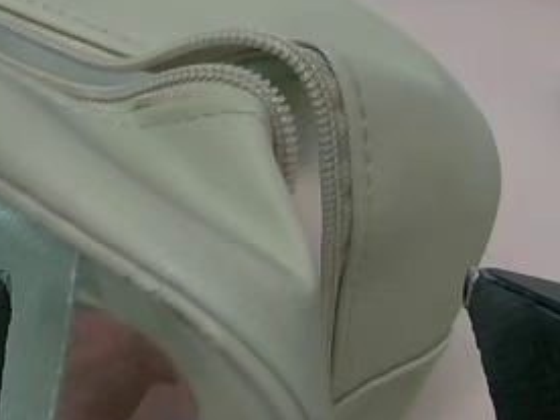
point column 116, row 173 distance from viewpoint - 108 millimetres
camera-to-point column 195, row 339 distance - 101 millimetres
point column 400, row 173 observed depth - 126 millimetres
point column 246, row 285 camera distance - 102 millimetres
